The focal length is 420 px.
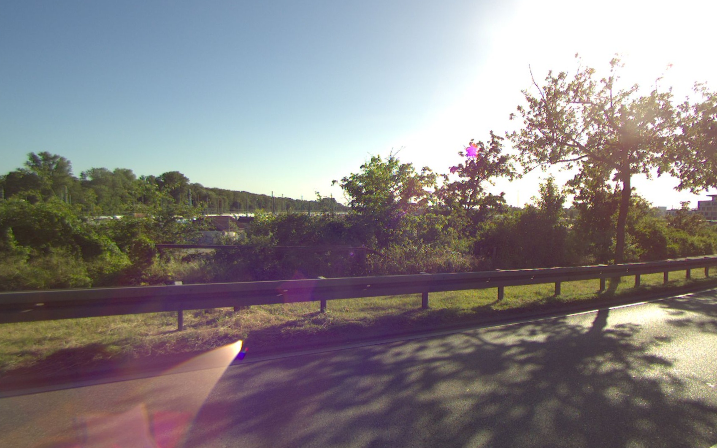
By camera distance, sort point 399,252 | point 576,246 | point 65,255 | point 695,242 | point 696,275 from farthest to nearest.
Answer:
point 695,242 > point 576,246 > point 696,275 > point 399,252 > point 65,255

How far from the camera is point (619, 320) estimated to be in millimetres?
6851

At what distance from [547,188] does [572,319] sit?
974 centimetres

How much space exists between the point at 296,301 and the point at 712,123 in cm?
1868

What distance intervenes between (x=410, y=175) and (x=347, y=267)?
4.14 meters

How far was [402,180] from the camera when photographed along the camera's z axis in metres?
13.6

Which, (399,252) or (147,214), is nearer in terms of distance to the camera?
(147,214)

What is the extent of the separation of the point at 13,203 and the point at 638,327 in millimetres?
11794

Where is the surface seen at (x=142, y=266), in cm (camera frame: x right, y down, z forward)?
(-427, 81, 840)

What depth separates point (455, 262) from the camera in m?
12.6

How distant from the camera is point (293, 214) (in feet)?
38.0

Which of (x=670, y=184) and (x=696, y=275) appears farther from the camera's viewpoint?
(x=670, y=184)

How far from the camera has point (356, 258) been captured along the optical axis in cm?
1128

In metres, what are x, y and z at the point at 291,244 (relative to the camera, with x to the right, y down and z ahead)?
(-1.62, 0.49, 10.13)

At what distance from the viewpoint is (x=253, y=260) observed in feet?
31.5

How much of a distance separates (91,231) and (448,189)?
697 inches

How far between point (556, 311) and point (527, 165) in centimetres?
735

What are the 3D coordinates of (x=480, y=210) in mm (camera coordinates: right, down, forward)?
(6585, -689, 22109)

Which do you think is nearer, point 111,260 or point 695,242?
point 111,260

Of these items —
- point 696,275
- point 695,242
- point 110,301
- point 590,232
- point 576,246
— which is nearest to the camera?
point 110,301

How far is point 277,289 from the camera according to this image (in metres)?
5.71

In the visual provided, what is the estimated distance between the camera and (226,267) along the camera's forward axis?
959 centimetres

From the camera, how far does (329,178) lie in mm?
16518
